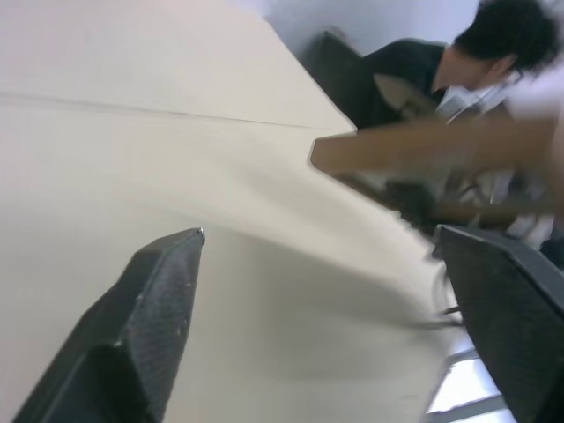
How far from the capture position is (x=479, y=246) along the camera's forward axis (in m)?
0.079

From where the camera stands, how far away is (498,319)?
0.072 m

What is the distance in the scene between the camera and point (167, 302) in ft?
0.235

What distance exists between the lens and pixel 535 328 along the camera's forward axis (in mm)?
63

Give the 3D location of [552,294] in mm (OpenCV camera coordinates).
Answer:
(48, 15, 60)

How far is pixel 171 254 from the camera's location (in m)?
0.076

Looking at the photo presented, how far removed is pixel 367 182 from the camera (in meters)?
0.242

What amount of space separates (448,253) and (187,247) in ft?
0.225

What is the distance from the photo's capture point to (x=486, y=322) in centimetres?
7.5

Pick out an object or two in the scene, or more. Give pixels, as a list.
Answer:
- person [467,53]

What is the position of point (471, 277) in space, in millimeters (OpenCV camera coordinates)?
(45, 15, 82)

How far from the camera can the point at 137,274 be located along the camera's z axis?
6.8 cm

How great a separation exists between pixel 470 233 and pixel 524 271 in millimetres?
20
